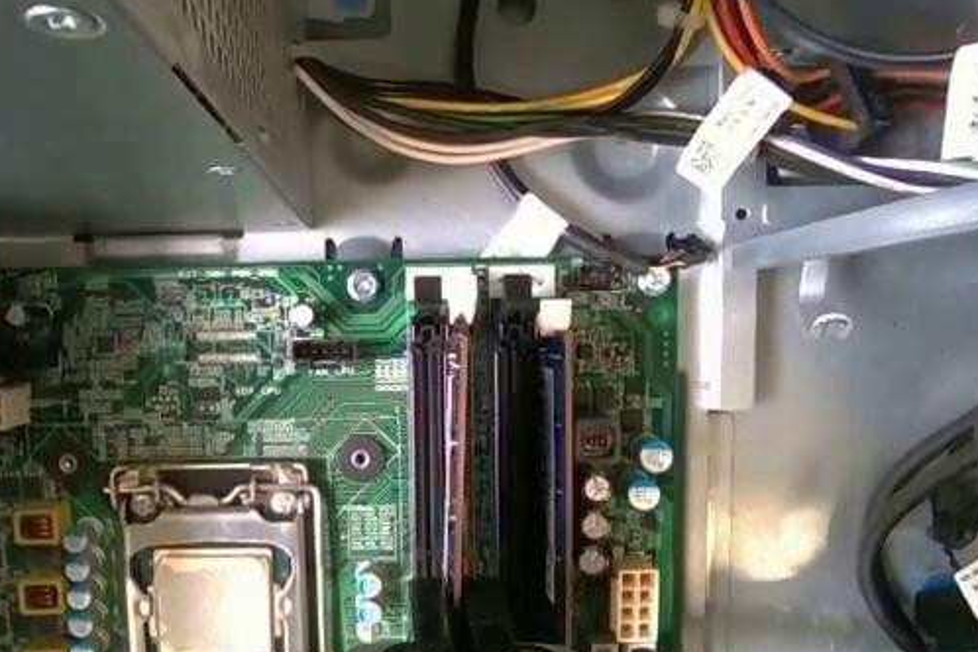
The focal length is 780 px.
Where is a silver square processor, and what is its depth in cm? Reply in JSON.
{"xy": [215, 623], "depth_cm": 19.7}
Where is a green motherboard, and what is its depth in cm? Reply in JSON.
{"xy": [65, 491], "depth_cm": 19.9}
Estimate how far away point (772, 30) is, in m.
0.15
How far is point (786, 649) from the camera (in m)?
0.22
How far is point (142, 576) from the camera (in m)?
0.20
